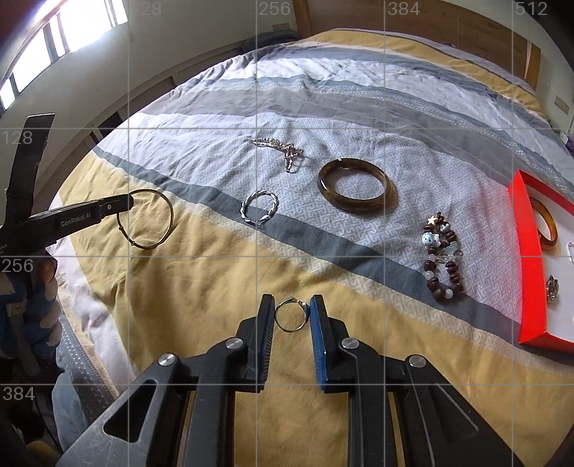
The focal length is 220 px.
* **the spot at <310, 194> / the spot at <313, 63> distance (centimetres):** 65
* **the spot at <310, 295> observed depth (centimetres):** 16
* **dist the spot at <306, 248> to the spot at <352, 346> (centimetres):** 11
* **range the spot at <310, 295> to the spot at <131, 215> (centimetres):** 27
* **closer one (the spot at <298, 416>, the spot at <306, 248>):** spot at <298, 416>
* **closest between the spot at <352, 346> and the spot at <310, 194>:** spot at <352, 346>
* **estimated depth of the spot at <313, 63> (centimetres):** 55
